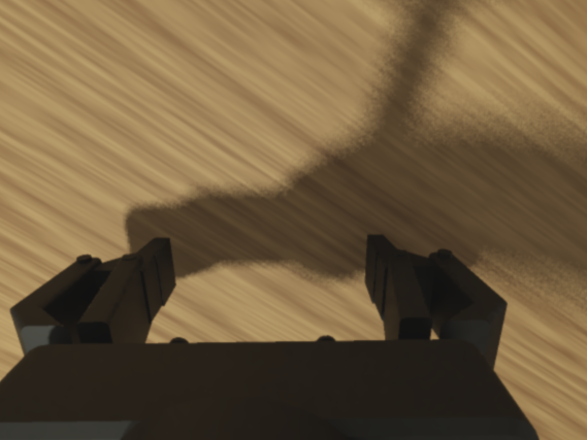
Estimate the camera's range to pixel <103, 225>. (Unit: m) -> In this image, the depth of pixel <103, 225> is roughly 0.158 metres.
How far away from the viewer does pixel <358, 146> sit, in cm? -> Seen from the camera, pixel <358, 146> lies at a depth of 14.5 centimetres.
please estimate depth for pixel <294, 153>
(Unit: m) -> Pixel <294, 153> sits 0.147 metres from the camera.
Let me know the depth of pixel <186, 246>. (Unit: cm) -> From the viewpoint of this photo, pixel <186, 246> is 16.0 centimetres away.
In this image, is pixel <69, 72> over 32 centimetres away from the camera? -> No
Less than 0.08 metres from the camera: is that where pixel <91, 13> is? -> No
